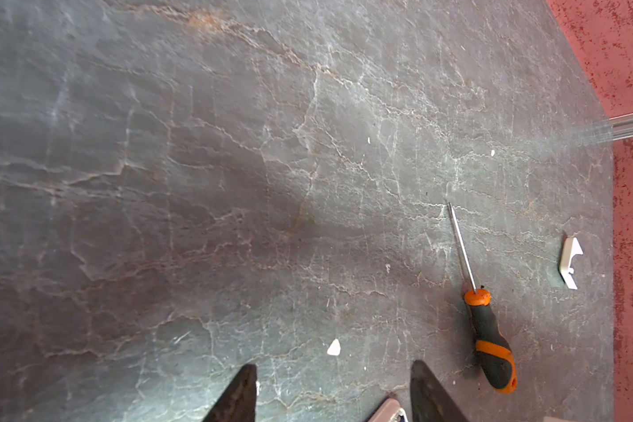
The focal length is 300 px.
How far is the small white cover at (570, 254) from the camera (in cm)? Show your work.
True span ≈ 6.0 cm
Edge pixels: (566, 285), (574, 236)
Apparent span = √((574 - 566)² + (285 - 236)²) = 50 px
Distance from the camera = focal length × true span / apparent span = 300 × 6.0 / 50 = 36.0 cm
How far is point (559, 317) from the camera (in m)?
0.374
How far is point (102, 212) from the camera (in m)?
0.112
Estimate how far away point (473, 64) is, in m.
0.291
